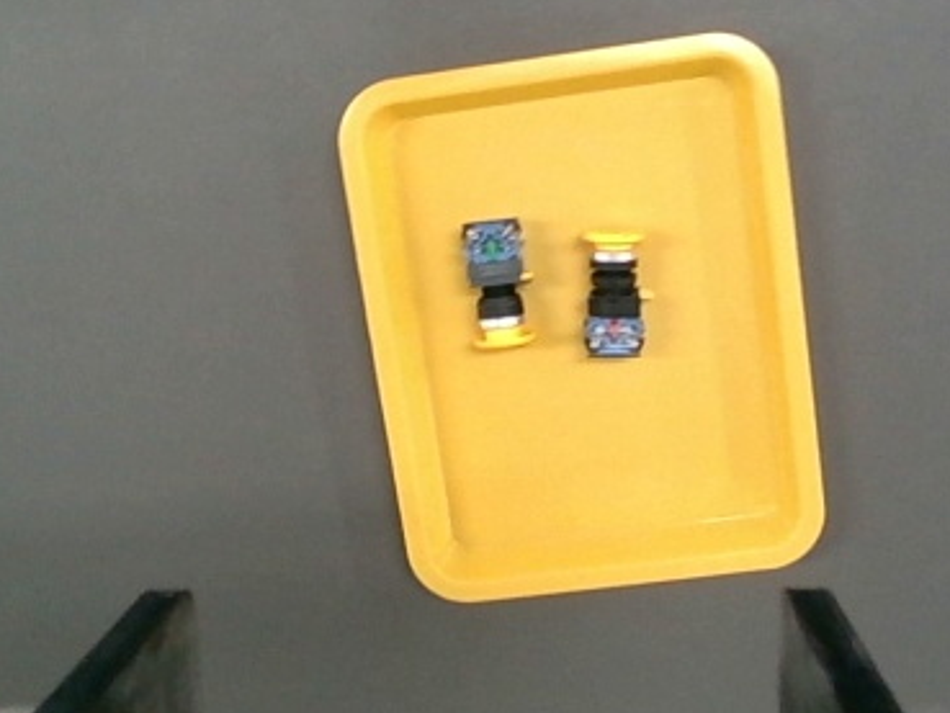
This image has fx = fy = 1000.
The yellow tray appears at a camera distance of 65 centimetres.
The yellow tray is approximately 26 centimetres in width.
